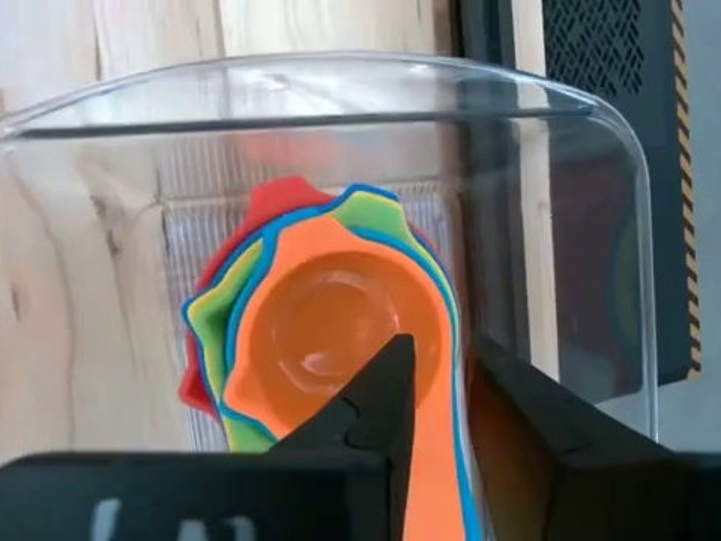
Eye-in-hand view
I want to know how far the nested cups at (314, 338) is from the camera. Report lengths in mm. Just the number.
139
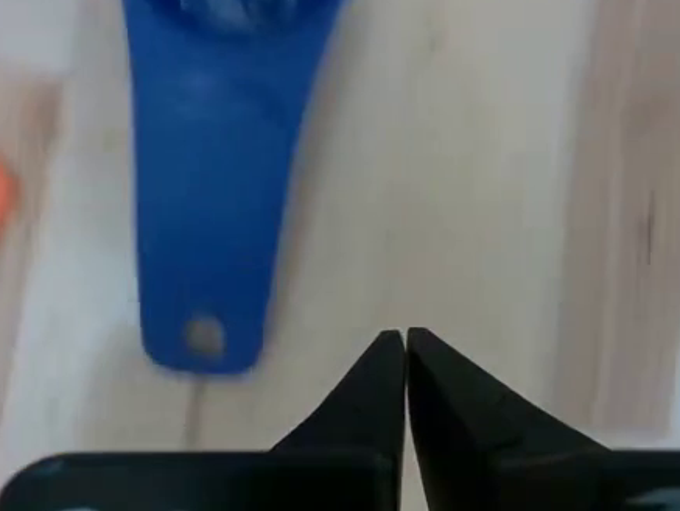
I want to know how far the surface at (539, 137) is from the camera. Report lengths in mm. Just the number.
139
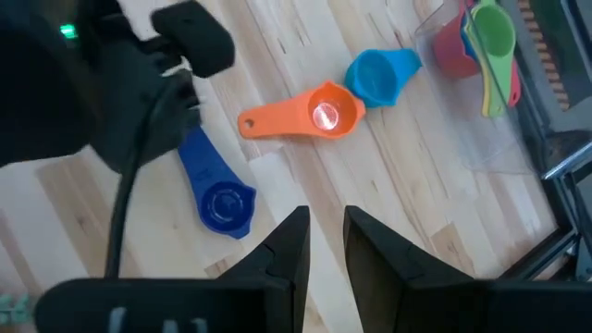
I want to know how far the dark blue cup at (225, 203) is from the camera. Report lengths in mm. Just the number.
302
